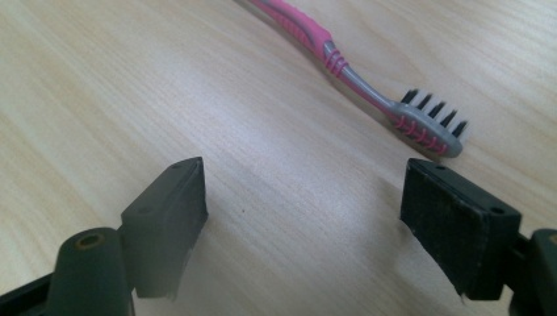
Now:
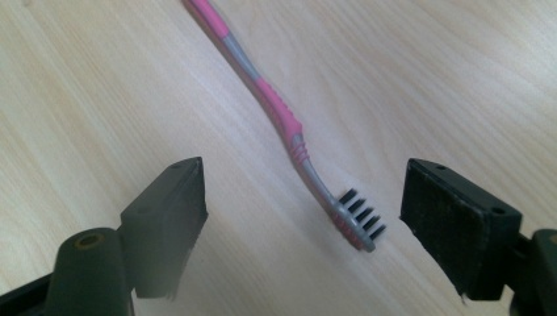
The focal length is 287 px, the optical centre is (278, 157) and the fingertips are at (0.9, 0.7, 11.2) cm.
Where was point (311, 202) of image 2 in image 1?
[363, 117]
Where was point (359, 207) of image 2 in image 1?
[427, 102]
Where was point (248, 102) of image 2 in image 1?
[262, 30]
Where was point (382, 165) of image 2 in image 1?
[434, 66]
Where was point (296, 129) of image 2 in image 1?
[325, 36]
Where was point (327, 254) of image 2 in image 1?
[397, 172]
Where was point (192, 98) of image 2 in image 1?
[197, 37]
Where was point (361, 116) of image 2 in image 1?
[394, 23]
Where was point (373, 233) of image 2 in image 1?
[455, 130]
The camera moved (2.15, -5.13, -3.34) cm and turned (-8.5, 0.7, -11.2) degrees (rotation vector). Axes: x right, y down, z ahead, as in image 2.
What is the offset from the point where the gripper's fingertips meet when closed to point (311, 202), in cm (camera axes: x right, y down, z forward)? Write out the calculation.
Same point in image 1: (363, 117)
Lens distortion: small
Corrected for the turn = (363, 117) rotated by (8.5, -0.7, 11.2) degrees = (372, 91)
Parallax in y = 91 − 202 = -111 px
Pixels from centre = 91 − 157 = -66 px
Depth = (focal length × move down − pixels from centre × move ahead) / parallax = (287 × (-5.13) − (-66) × (-3.34)) / (-111) = (-1472.31 − 220.44) / (-111) = -1692.75 / (-111) = 15.2 cm
Right of the camera = (x − centre x) × depth / focal length = (311 − 278) × 15.2 / 287 = 1.7 cm
Down from the camera = (y − centre y) × depth / focal length = (202 − 157) × 15.2 / 287 = 2.4 cm
From the fingertips = (right, down, depth) − fingertips = (1.7, 2.4, 15.2) − (0.9, 0.7, 11.2) = (0.8, 1.7, 4.0) cm
If I closed now, would that point be between the fingertips? no
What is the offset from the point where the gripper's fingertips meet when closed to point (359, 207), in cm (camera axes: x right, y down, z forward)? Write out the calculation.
Same point in image 1: (427, 102)
Lens distortion: small
Corrected for the turn = (427, 102) rotated by (8.5, -0.7, 11.2) degrees = (440, 88)
Parallax in y = 88 − 207 = -119 px
Pixels from centre = 88 − 157 = -69 px
Depth = (focal length × move down − pixels from centre × move ahead) / parallax = (287 × (-5.13) − (-69) × (-3.34)) / (-119) = (-1472.31 − 230.46) / (-119) = -1702.77 / (-119) = 14.3 cm
Right of the camera = (x − centre x) × depth / focal length = (359 − 278) × 14.3 / 287 = 4.0 cm
Down from the camera = (y − centre y) × depth / focal length = (207 − 157) × 14.3 / 287 = 2.5 cm
From the fingertips = (right, down, depth) − fingertips = (4.0, 2.5, 14.3) − (0.9, 0.7, 11.2) = (3.1, 1.8, 3.1) cm
If I closed now, would that point be between the fingertips? no
